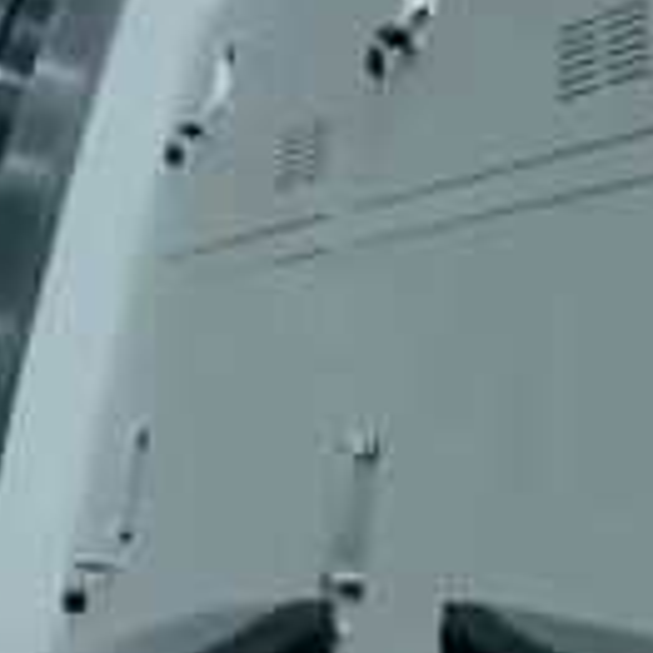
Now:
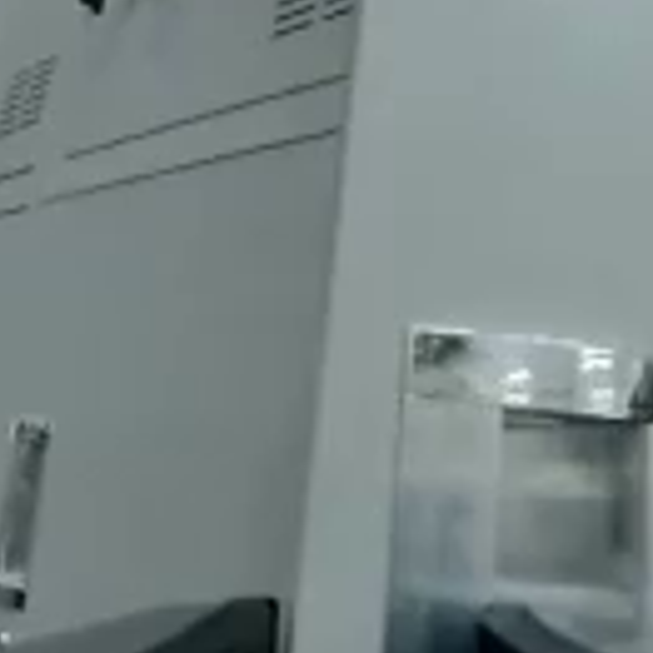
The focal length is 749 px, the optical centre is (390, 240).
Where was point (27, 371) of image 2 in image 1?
[345, 396]
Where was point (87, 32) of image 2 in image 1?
[366, 95]
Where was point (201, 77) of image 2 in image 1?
[493, 136]
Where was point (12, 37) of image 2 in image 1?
[275, 99]
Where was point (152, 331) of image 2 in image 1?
[478, 355]
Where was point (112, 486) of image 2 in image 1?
[451, 486]
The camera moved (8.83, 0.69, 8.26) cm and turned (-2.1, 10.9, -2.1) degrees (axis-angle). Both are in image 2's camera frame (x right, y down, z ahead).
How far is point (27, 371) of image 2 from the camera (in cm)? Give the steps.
Match in image 1: (345, 396)
Lens distortion: too large to triangulate
Depth by eye: about 42.7 cm
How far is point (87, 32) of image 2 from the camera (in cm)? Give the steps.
Match in image 1: (366, 95)
Lens distortion: too large to triangulate
Depth by eye: about 53.2 cm
